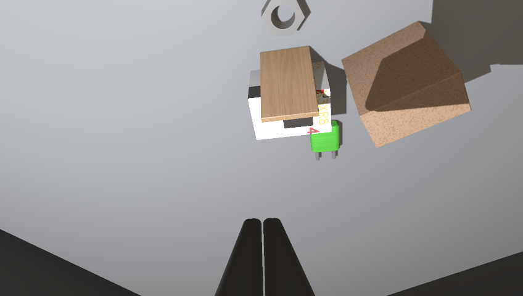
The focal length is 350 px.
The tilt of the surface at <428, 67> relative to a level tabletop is 90 degrees.
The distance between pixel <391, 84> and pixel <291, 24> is 3.9 inches.
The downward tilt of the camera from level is 49 degrees.
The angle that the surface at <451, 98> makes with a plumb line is 90 degrees.
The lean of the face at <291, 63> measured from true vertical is 14 degrees.
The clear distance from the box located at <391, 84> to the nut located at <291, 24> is 2.3 inches.
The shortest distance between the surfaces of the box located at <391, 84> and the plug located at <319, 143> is 1.6 inches.
